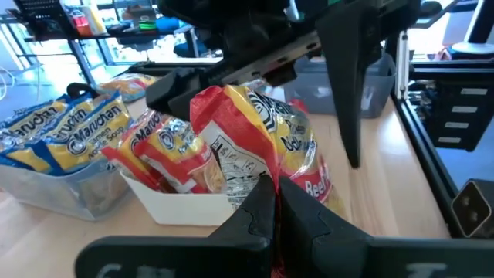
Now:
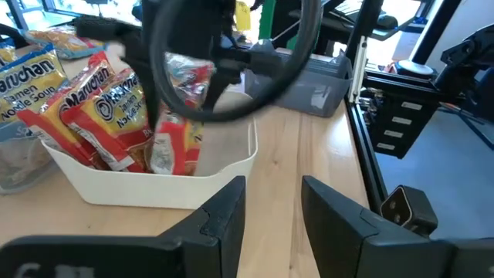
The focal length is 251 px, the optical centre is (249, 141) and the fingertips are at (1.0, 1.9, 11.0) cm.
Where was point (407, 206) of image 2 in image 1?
[484, 201]
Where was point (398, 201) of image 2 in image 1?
[472, 196]
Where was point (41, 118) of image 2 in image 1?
[118, 152]
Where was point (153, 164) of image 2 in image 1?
[212, 184]
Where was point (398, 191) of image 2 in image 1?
[470, 186]
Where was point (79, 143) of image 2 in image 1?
[148, 171]
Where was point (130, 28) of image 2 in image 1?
[185, 75]
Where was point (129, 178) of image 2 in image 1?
[191, 199]
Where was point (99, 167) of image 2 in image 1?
[165, 191]
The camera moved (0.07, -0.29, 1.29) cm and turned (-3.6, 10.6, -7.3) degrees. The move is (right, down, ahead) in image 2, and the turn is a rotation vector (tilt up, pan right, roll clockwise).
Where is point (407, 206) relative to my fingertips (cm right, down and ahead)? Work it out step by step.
In image 1: (484, 201)
Lens distortion: small
Corrected for the turn = (484, 201) rotated by (3.6, -10.6, 7.3) degrees = (400, 200)
Parallax in x = 400 - 407 = -7 px, too small to triangulate
Estimated depth ≈ 25.1 cm
Right of the camera ≈ 16.1 cm
Down from the camera ≈ 6.6 cm
Offset = (right, down, depth) - fingertips = (16.1, 6.6, 25.1) - (1.0, 1.9, 11.0) = (15.1, 4.7, 14.1) cm
Between the fingers? no
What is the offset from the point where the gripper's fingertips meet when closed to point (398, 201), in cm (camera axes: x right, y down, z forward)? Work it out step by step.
In image 1: (472, 196)
Lens distortion: small
Corrected for the turn = (472, 196) rotated by (3.6, -10.6, 7.3) degrees = (392, 195)
Parallax in x = 392 - 398 = -6 px, too small to triangulate
Estimated depth ≈ 26.6 cm
Right of the camera ≈ 16.0 cm
Down from the camera ≈ 6.4 cm
Offset = (right, down, depth) - fingertips = (16.0, 6.4, 26.6) - (1.0, 1.9, 11.0) = (15.0, 4.5, 15.6) cm
Between the fingers? no
